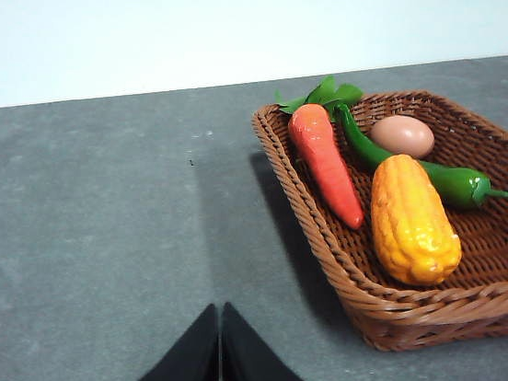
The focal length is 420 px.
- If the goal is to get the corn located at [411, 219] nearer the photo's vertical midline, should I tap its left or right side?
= right
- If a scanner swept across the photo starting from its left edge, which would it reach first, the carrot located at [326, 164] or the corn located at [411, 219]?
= the carrot
